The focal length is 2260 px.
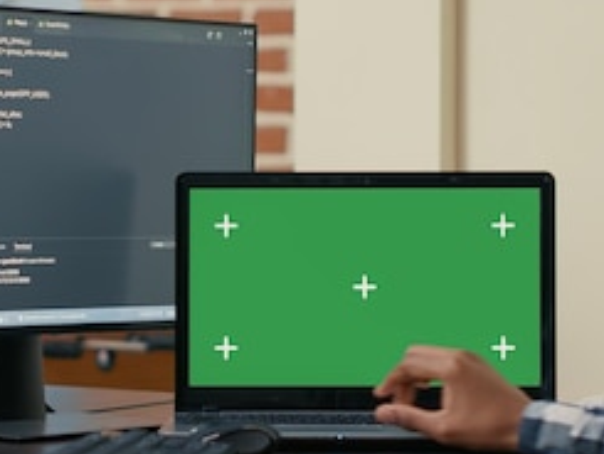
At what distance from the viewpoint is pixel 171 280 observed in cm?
251

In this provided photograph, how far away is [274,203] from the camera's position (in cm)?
231

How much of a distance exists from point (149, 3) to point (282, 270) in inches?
64.1

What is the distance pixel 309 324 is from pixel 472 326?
167 mm

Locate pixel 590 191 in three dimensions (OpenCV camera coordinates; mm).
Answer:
(420, -52, 3287)

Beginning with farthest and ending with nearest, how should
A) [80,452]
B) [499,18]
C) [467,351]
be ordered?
1. [499,18]
2. [467,351]
3. [80,452]

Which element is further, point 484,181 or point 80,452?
point 484,181

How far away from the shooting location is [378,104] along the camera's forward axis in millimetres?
3400

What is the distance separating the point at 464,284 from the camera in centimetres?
231

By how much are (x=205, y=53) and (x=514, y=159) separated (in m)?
0.92

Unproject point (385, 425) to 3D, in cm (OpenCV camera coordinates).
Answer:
(8, 20, 224)

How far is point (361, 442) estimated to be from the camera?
85.6 inches

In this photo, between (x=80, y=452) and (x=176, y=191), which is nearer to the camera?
(x=80, y=452)

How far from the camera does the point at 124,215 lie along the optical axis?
2.48 meters

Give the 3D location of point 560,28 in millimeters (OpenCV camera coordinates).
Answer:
(380, -291, 3312)

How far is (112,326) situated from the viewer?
97.1 inches

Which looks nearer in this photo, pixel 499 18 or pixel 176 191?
pixel 176 191

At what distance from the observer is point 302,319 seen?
2302mm

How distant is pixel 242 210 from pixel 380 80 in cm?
112

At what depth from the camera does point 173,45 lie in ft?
8.21

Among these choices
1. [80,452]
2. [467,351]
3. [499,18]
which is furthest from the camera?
[499,18]

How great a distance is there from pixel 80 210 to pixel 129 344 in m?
1.35

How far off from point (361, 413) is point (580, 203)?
1092 mm
